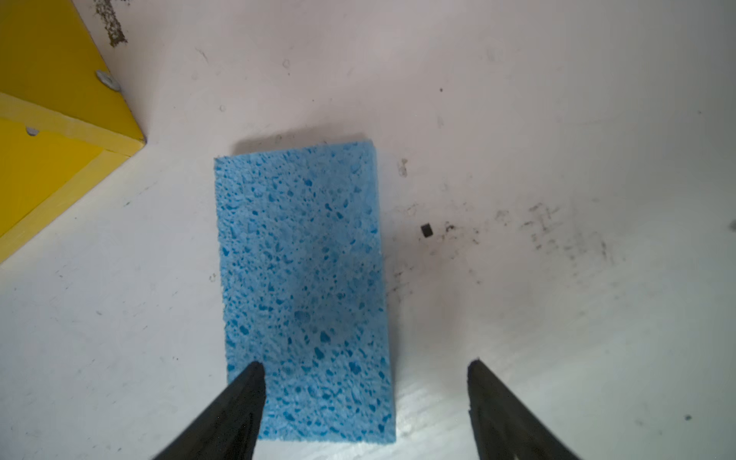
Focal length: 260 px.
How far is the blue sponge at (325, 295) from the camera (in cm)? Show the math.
True span ≈ 7.0 cm
Endpoints: (224, 303), (384, 291)
Span in the image = √((384 − 224)² + (303 − 291)²) = 160 px
Distance = focal length × true span / span in the image = 260 × 7.0 / 160 = 11.4 cm
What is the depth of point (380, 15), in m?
0.124
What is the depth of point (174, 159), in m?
0.136
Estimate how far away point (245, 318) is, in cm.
11.1
